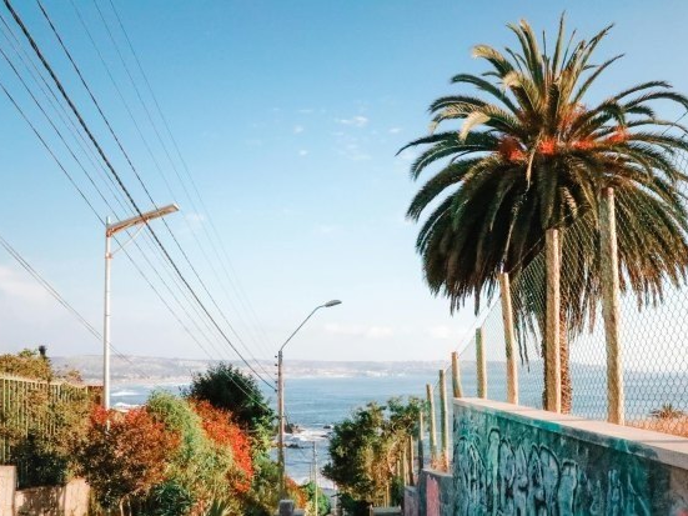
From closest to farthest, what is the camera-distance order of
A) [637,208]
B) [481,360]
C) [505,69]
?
[481,360]
[637,208]
[505,69]

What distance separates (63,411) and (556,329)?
1214cm

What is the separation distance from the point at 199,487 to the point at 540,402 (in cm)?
1491

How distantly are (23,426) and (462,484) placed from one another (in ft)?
29.1

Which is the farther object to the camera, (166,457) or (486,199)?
(166,457)

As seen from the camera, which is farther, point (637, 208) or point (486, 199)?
point (486, 199)

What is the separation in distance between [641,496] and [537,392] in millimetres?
4203

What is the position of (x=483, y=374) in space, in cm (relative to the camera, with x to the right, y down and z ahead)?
(189, 156, 987)

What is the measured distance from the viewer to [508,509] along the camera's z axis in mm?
6259

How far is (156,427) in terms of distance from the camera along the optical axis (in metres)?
16.5

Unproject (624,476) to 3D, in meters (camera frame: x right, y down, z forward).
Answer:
(1.42, 1.10, 3.65)

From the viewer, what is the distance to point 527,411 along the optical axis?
6.01 m

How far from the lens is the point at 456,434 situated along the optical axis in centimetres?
988

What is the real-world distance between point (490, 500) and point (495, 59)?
31.2ft

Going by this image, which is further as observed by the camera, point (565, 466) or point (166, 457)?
point (166, 457)

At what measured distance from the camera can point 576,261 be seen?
6.28 meters

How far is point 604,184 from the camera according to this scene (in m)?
12.8

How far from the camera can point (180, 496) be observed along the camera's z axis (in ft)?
60.8

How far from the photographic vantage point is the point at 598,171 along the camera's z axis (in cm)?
1328

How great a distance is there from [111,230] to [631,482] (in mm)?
18167

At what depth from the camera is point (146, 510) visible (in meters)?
17.9

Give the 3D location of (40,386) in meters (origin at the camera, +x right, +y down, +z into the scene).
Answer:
(-5.99, 2.55, 15.12)

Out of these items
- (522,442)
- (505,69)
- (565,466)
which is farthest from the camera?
(505,69)
